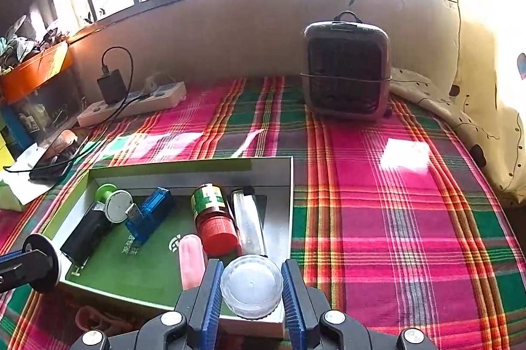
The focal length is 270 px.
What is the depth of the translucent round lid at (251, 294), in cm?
12.0
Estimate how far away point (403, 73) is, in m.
0.39
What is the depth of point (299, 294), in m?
0.09
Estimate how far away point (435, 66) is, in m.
0.38
